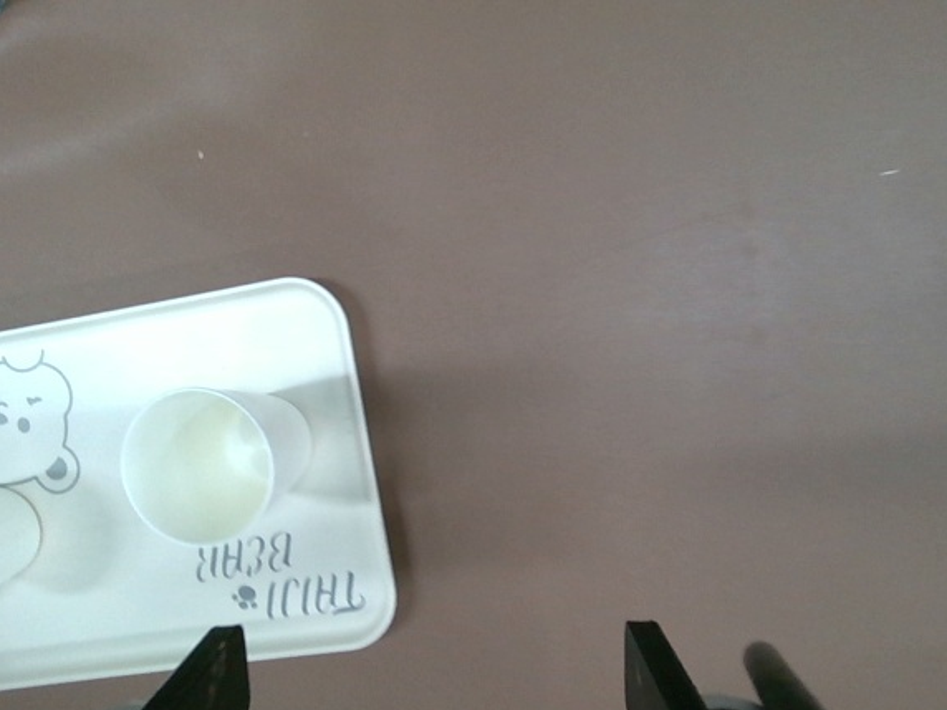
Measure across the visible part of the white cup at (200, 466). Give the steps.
Actual span ≈ 9.0 cm
Endpoints: (121, 458), (299, 476)
Apparent span = √((299 − 121)² + (476 − 458)²) = 179 px
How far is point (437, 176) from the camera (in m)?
0.362
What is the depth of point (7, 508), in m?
0.392
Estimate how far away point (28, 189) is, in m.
0.388
